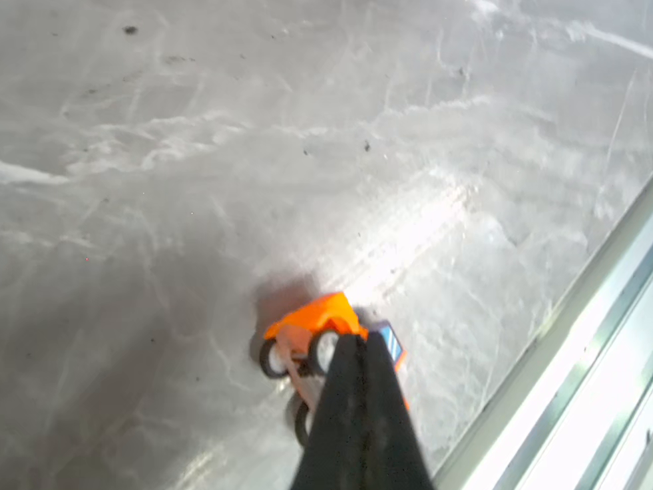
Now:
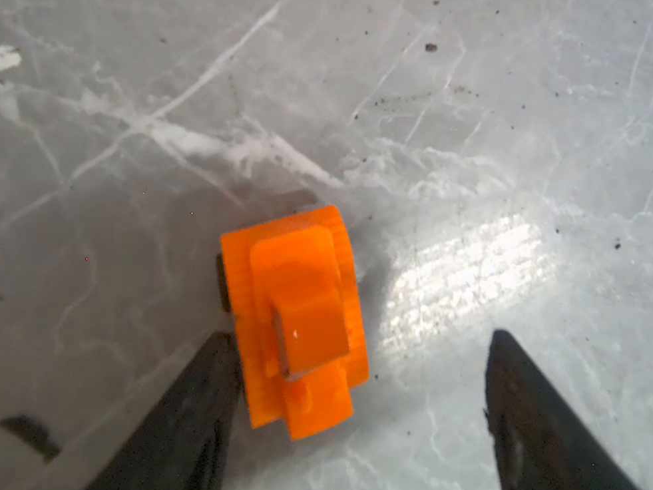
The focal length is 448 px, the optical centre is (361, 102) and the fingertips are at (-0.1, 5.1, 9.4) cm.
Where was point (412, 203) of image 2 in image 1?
[148, 173]
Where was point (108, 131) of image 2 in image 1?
out of view
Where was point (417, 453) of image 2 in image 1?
[215, 393]
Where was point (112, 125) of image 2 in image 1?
out of view
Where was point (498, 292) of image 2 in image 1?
[261, 223]
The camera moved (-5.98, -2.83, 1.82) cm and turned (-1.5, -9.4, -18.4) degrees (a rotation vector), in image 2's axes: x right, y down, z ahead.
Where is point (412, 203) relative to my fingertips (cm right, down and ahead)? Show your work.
In image 1: (148, 173)
Lens distortion: small
With the camera's turn undone = (148, 173) rotated by (1.5, 9.4, 18.4) degrees = (223, 102)
Shift in x = 223 - 412 = -189 px
Pixels from centre = 223 - 361 = -138 px
Depth = (focal length · move right - pixels from centre · move ahead) / shift = (448 · (-5.98) - (-138) · 1.82) / (-189) = (-2679.04 - (-251.16)) / (-189) = -2427.88 / (-189) = 12.8 cm
Right of the camera ≈ 1.5 cm
Down from the camera ≈ 2.7 cm
From the fingertips = (right, down, depth) - fingertips = (1.5, 2.7, 12.8) - (-0.1, 5.1, 9.4) = (1.6, -2.4, 3.4) cm
If I closed now, would that point be between the fingertips? no
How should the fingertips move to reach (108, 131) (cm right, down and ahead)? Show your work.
In image 1: out of view, so can't triangulate
Estimated depth ≈ 11.0 cm
Right of the camera = (x - centre x) · depth / focal length = (108 - 361) · 11.0 / 448 = -6.2 cm
Down from the camera = (y - centre y) · depth / focal length = (131 - 102) · 11.0 / 448 = 0.7 cm
From the fingertips = (right, down, depth) - fingertips = (-6.2, 0.7, 11.0) - (-0.1, 5.1, 9.4) = (-6.1, -4.4, 1.6) cm
If I closed now, would that point be between the fingertips? no
